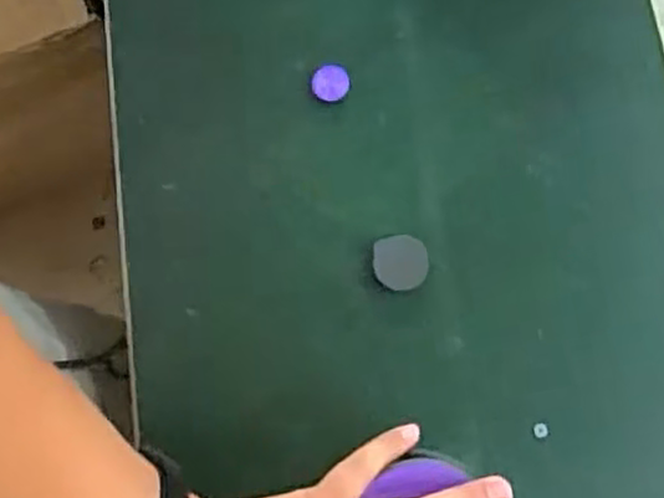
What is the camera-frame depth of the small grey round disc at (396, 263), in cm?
54.1
